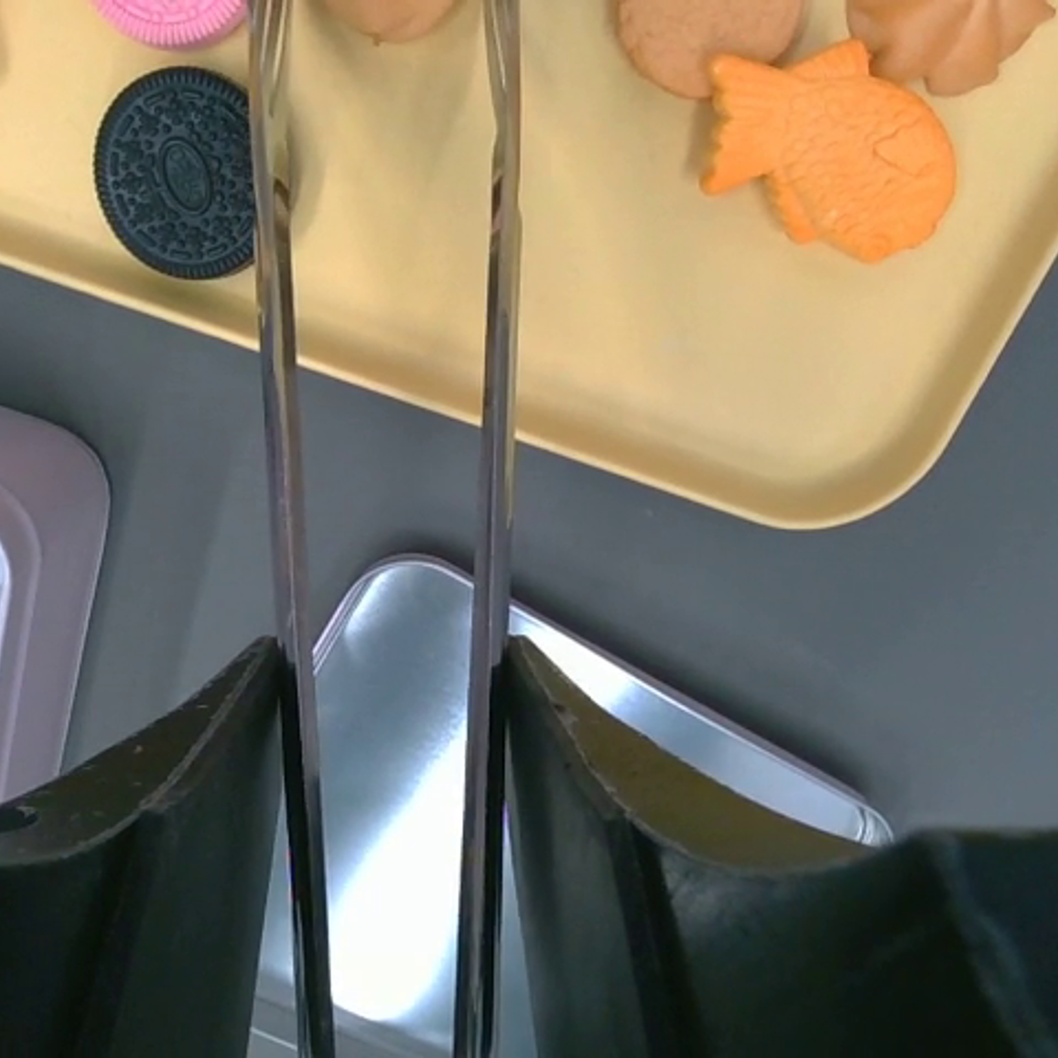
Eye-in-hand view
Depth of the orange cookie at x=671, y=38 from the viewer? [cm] 18.9 centimetres
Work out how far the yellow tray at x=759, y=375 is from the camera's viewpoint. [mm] 221 millimetres
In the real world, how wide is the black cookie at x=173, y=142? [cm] 3.7 centimetres
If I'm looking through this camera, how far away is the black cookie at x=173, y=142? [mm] 198 millimetres
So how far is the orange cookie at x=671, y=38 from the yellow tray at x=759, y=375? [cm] 8.2 centimetres
